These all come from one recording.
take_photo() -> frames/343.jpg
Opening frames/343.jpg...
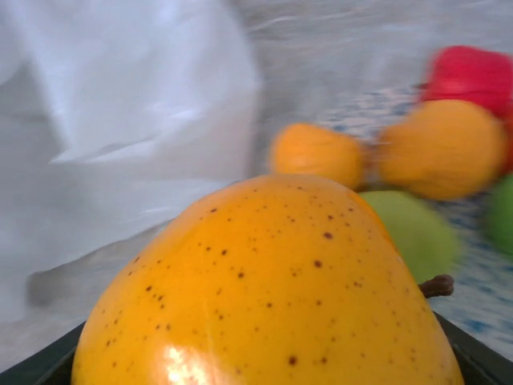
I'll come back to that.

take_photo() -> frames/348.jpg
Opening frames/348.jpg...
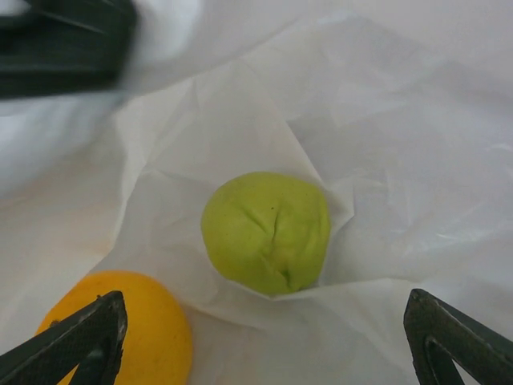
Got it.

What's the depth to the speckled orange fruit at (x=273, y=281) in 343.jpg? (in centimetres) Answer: It's about 5.8 centimetres away.
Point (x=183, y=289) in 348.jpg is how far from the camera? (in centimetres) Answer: I'd estimate 21.3 centimetres.
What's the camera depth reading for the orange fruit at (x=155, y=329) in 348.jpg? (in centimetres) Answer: It's 14.2 centimetres away.
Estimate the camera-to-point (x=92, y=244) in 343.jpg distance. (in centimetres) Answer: I'd estimate 26.6 centimetres.
